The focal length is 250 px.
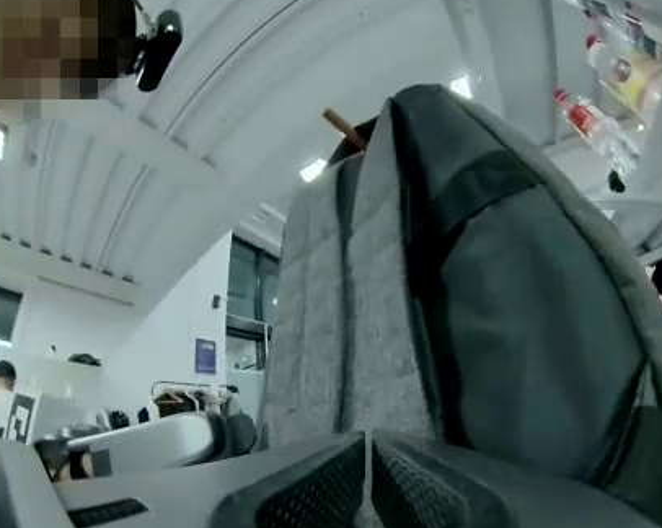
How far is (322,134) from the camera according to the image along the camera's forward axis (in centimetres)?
155.0

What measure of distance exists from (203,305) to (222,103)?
2582 millimetres

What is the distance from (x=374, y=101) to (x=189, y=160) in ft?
4.039

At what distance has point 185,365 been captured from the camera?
2622 mm

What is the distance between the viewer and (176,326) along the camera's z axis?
111.21 inches

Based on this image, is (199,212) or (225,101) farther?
(199,212)

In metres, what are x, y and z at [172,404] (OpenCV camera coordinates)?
(-1.663, 1.341, 2.085)

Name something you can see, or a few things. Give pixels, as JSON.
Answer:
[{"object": "backpack", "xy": [499, 277]}, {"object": "brown wooden peg", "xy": [338, 124]}]

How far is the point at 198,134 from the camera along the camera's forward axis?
1462 mm

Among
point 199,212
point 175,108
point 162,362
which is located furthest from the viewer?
point 162,362

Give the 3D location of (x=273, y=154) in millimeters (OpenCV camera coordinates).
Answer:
(-393, -733, 1627)

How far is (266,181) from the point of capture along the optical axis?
177.8 cm

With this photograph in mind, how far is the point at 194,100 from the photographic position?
1.294 meters

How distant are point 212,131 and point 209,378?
2611 mm

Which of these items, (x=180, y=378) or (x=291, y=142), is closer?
(x=291, y=142)

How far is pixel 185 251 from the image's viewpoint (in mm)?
2161

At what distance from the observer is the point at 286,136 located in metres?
1.539

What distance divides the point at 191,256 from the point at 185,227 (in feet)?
1.110
